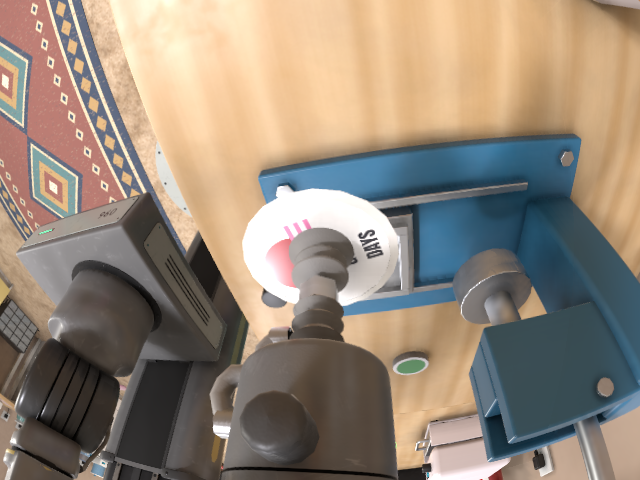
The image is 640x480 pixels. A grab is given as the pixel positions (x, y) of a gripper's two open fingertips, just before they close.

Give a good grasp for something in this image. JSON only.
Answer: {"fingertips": [[385, 365], [434, 356]]}

